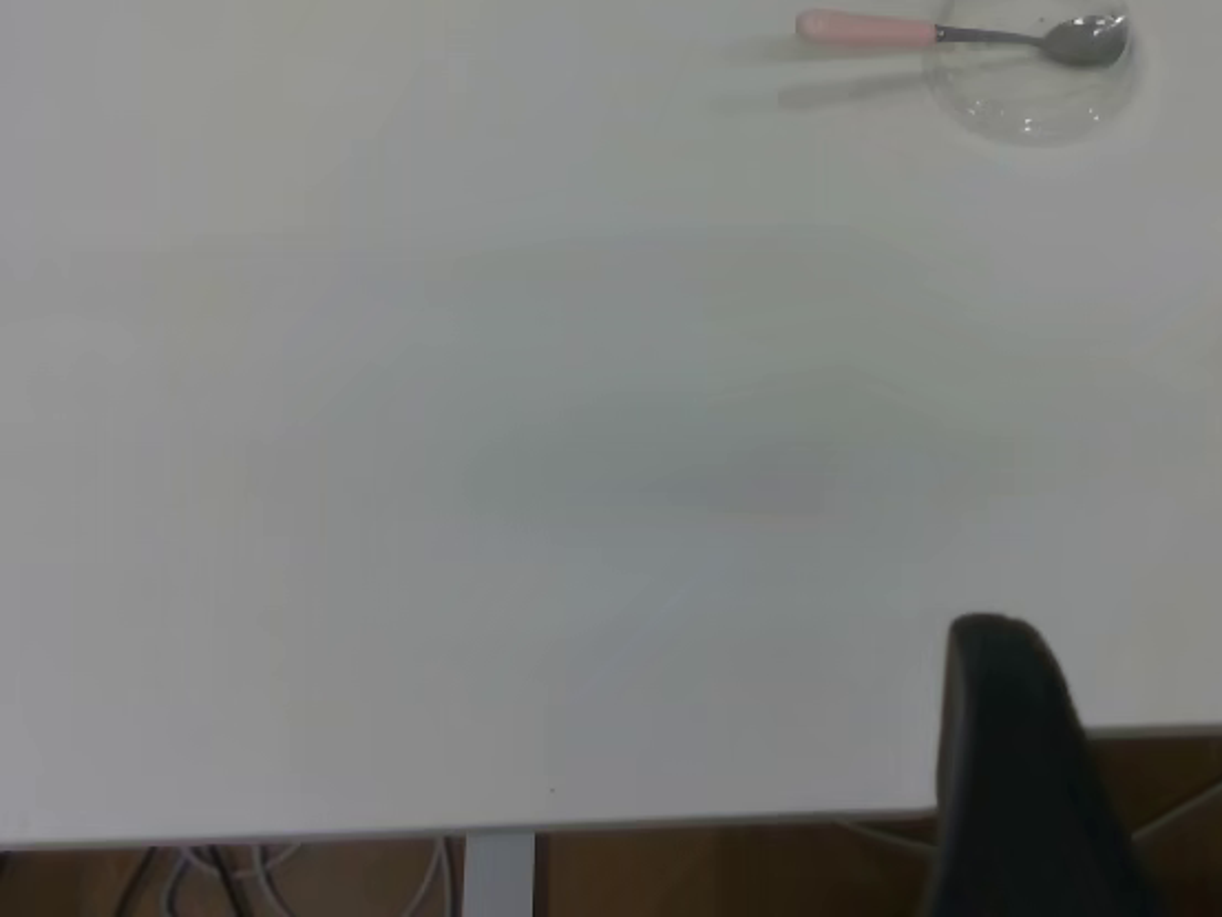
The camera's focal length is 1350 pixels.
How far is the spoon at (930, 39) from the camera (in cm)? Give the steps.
True size ≈ 13.6 cm
Edges: (800, 37), (1125, 42)
Size in the image = √((1125 − 800)² + (42 − 37)²) = 325 px
Distance = focal length × true size ÷ size in the image = 1350 × 13.6 ÷ 325 = 56.5 cm
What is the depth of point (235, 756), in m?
0.456
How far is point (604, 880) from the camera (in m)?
1.122
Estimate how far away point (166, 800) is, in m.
0.450
